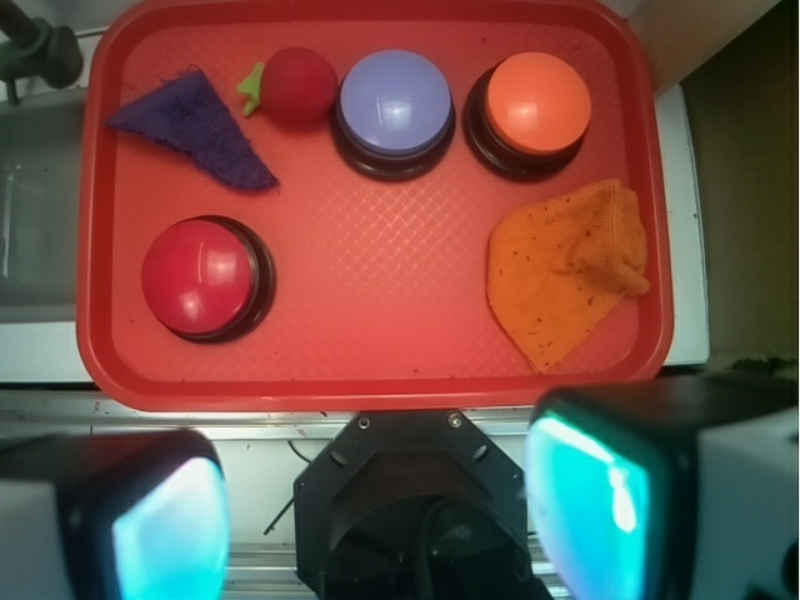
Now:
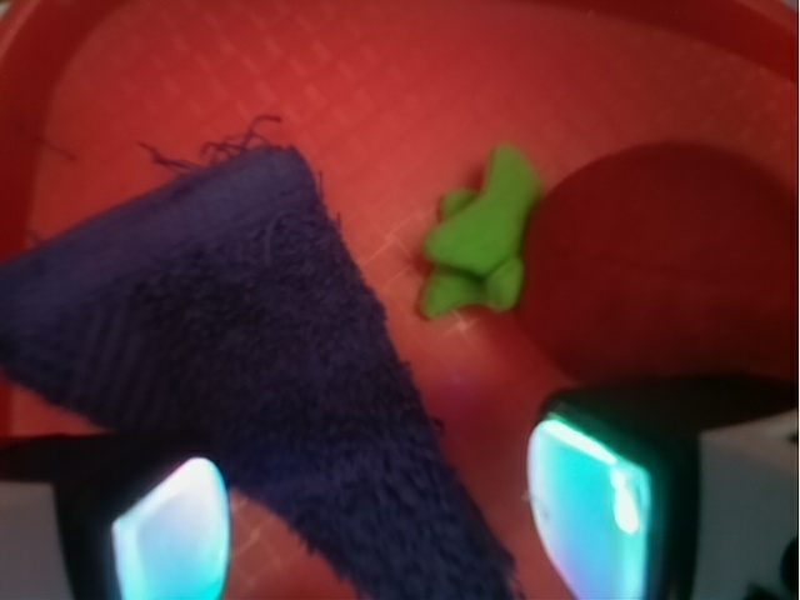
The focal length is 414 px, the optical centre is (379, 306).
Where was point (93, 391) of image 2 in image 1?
[149, 136]
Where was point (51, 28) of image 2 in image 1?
[123, 42]
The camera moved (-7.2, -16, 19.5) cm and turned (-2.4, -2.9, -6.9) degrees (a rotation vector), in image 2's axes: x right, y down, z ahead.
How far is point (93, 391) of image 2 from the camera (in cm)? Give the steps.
Match in image 1: (149, 136)
Lens distortion: too large to triangulate
Depth ≈ 7.7 cm
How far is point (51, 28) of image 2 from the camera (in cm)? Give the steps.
Match in image 1: (123, 42)
Lens distortion: too large to triangulate
Depth ≈ 8.7 cm
